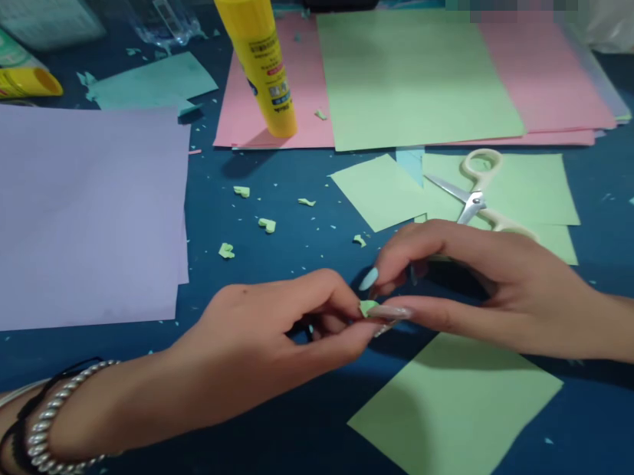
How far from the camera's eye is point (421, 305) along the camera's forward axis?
0.098 meters

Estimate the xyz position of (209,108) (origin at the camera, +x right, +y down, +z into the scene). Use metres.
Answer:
(-0.095, -0.151, 0.226)

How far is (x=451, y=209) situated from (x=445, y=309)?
11.3cm

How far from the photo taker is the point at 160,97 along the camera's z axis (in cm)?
23.2

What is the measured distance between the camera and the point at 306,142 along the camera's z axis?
0.202 metres

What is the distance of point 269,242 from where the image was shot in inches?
6.85

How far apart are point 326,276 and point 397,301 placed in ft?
0.112

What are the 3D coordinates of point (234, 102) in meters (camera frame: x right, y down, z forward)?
(-0.071, -0.156, 0.223)

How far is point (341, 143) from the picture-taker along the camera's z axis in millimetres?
199

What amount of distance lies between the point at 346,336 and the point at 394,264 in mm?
49

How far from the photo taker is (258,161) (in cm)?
20.2

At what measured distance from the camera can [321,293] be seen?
0.101 m

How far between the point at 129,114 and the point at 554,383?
408mm

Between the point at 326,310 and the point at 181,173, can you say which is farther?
the point at 181,173

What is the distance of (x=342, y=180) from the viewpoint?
0.625 ft

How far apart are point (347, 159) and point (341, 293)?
0.489 feet

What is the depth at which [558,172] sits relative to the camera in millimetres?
182

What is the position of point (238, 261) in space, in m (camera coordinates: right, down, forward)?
(-0.055, 0.023, 0.170)

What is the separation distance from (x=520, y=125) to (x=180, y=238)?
0.286 m
